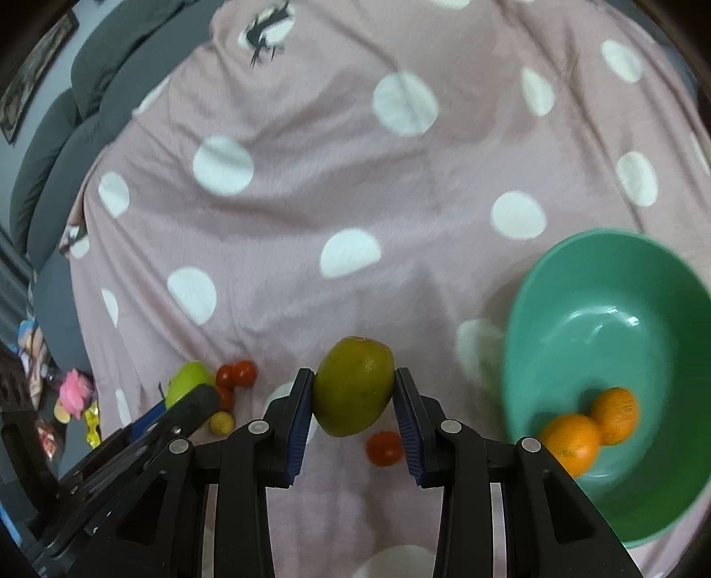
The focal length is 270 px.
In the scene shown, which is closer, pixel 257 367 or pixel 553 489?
pixel 553 489

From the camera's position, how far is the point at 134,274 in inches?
10.55

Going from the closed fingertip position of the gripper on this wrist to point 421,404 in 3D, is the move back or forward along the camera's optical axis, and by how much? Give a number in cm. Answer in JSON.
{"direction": "back", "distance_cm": 4.0}

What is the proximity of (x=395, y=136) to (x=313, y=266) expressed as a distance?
16.4cm

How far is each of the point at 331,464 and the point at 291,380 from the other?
9.5cm

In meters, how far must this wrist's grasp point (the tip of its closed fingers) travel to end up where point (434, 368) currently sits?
0.085

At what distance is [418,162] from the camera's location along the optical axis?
0.254 meters

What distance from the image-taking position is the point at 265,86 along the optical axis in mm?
190

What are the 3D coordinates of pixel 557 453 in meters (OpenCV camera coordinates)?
(0.118, 0.087, 0.108)

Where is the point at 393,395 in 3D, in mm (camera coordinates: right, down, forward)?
(17, 39, 111)

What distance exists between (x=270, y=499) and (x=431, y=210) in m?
0.333

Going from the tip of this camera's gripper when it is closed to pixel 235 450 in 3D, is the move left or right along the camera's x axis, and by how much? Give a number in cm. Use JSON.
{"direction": "left", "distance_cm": 3.4}

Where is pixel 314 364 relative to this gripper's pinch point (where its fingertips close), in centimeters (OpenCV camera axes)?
(-3.9, 2.1, 12.7)

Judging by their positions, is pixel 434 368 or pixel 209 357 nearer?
pixel 434 368

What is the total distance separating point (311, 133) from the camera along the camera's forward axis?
0.224 m

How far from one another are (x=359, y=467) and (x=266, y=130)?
0.308 m

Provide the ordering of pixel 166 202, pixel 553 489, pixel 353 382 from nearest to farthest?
1. pixel 553 489
2. pixel 353 382
3. pixel 166 202

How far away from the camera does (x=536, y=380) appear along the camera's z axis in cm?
16.2

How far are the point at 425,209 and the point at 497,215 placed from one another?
8.5 centimetres

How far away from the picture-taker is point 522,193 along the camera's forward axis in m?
0.258

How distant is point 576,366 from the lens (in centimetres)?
15.5

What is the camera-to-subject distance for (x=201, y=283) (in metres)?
0.284

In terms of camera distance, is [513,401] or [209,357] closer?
[513,401]

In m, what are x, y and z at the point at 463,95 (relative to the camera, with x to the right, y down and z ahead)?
(0.115, -0.220, 0.209)

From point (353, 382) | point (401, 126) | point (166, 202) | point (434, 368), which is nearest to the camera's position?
point (353, 382)

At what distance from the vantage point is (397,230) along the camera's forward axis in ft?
0.956

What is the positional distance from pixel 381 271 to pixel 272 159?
0.157 metres
